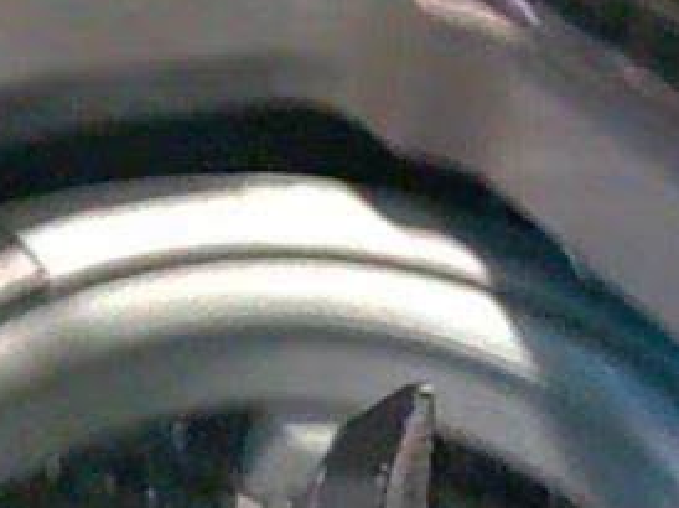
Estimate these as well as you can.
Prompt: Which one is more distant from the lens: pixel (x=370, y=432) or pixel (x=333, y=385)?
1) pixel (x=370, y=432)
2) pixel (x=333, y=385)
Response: 2

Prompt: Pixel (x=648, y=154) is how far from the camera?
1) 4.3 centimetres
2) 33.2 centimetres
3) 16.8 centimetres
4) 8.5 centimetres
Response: 2

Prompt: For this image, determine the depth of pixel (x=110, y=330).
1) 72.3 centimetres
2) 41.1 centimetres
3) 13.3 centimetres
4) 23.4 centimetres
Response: 2

